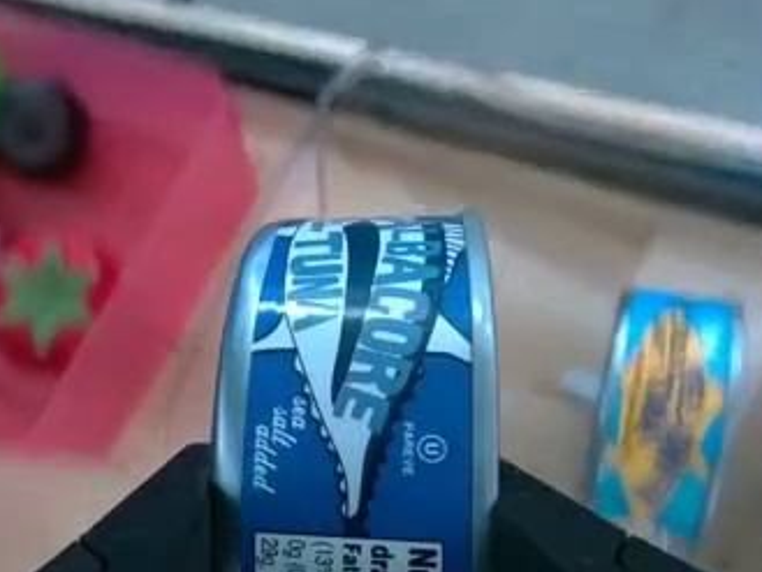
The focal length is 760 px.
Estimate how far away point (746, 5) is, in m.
1.190
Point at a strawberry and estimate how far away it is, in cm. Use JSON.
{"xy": [54, 279], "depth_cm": 32.8}
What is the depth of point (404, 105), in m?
0.351
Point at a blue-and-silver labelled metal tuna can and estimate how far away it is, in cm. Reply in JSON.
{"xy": [357, 385], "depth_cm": 8.8}
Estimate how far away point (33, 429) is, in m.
0.301
